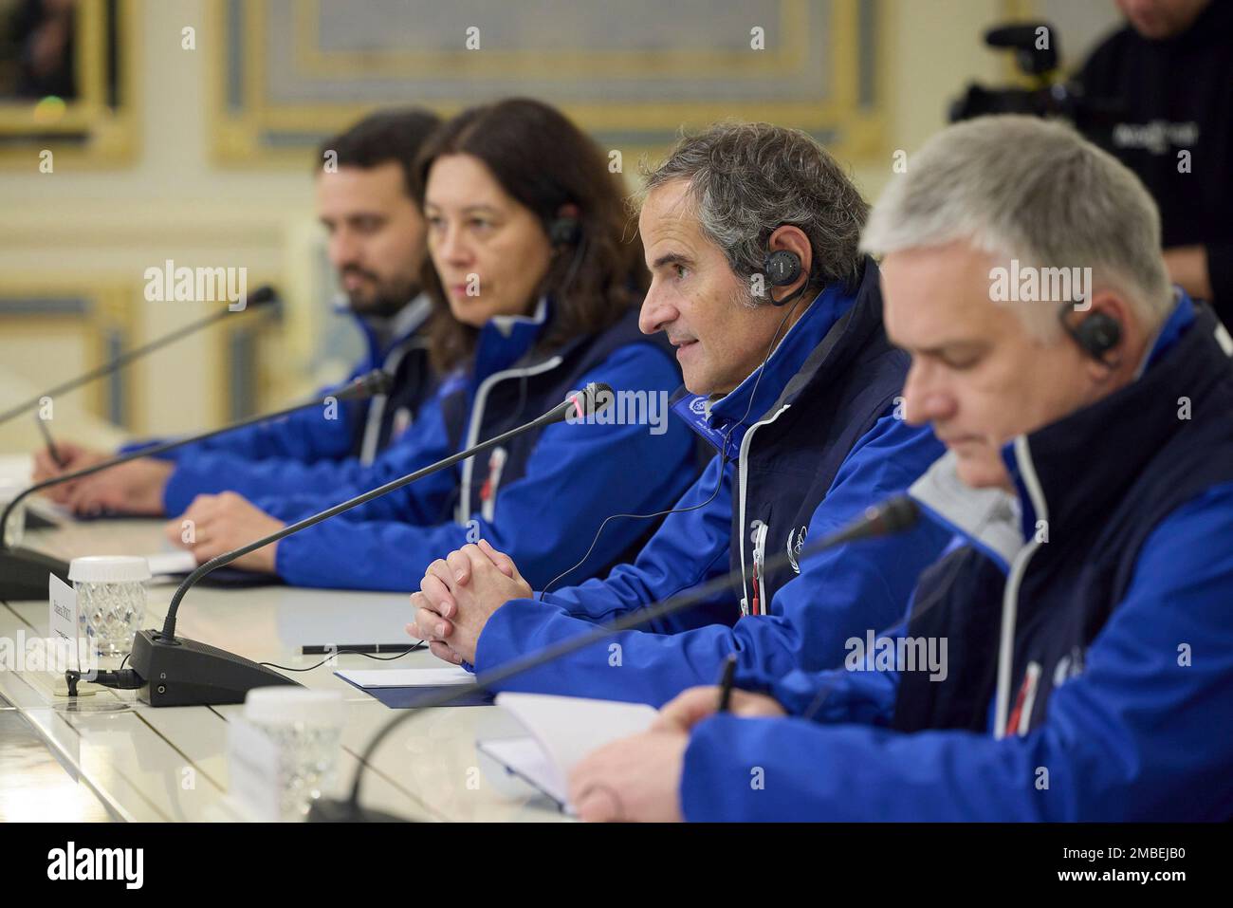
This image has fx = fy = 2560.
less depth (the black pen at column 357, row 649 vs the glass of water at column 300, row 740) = glass of water
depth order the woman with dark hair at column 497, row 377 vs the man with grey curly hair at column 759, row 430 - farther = woman with dark hair
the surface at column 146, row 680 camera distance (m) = 2.4
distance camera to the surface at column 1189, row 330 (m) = 2.0
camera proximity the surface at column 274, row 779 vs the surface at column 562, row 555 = surface at column 274, row 779
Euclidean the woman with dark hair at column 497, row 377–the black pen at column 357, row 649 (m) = 0.7
